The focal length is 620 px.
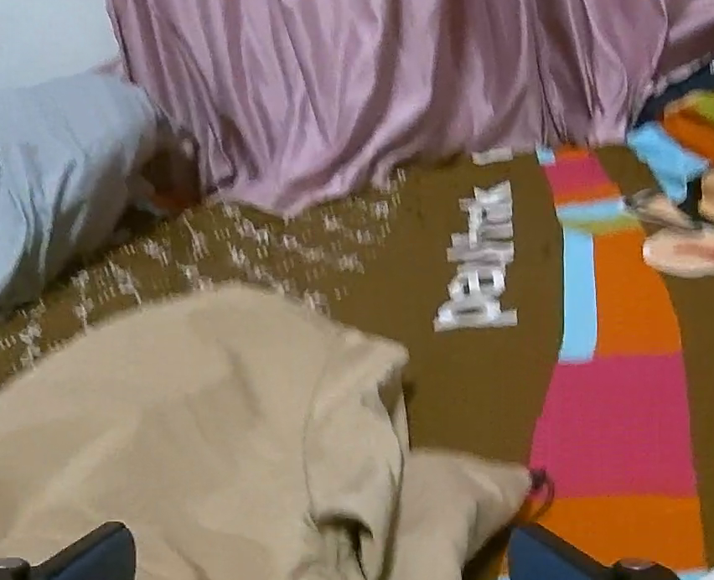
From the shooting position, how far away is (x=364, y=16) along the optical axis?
3.438 ft

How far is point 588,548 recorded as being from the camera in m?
0.24

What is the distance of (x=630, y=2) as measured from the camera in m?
1.12

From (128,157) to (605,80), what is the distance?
3.049 ft

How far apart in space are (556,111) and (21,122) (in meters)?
1.02

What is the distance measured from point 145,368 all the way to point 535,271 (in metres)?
0.39

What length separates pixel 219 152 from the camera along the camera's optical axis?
4.601ft

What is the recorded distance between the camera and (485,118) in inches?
48.15

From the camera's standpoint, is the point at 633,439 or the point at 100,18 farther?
the point at 100,18

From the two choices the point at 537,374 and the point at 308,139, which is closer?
the point at 537,374

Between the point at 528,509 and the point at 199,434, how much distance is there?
164 millimetres

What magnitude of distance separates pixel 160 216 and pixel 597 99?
0.94 m

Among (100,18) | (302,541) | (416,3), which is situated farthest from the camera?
(100,18)

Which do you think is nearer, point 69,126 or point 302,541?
point 302,541

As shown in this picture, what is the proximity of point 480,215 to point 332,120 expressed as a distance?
41.3cm

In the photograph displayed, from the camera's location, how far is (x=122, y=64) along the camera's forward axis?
1393 millimetres

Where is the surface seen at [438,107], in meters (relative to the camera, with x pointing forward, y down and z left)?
(1.153, -0.348, -0.155)

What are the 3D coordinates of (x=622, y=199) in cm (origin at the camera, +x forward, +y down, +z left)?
(73.7, -12.2, -33.2)

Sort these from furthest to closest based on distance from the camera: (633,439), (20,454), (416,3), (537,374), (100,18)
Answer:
(100,18) → (416,3) → (537,374) → (633,439) → (20,454)

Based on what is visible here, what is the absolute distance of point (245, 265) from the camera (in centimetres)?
77.5

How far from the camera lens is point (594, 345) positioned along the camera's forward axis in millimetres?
429

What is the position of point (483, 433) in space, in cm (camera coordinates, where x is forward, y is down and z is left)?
(35.5, 8.3, -7.4)

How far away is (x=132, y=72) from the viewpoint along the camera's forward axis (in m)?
1.39
